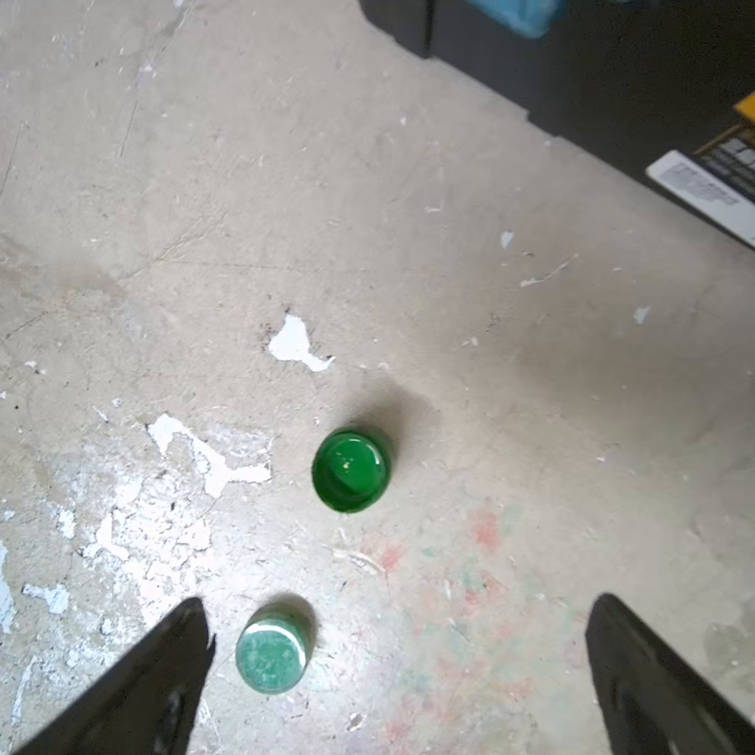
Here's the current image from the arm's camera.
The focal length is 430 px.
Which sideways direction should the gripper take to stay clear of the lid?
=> right
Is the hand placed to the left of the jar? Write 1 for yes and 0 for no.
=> 0
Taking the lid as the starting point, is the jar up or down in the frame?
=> up
